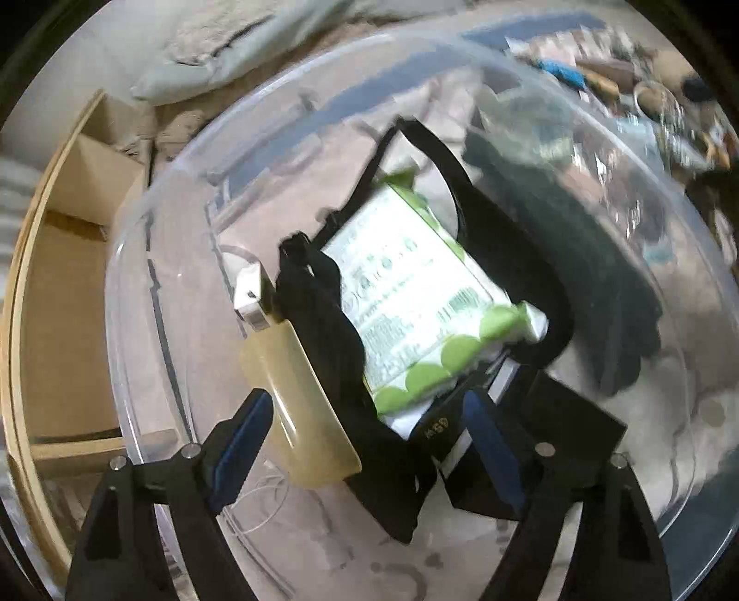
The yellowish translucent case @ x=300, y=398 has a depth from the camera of 6.2 inches.
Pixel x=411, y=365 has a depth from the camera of 5.6 inches.
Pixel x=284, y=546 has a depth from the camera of 10.1 inches.
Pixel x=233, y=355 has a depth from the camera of 12.3 inches.
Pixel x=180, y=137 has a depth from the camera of 28.6 inches.
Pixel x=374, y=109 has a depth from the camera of 11.1 inches.
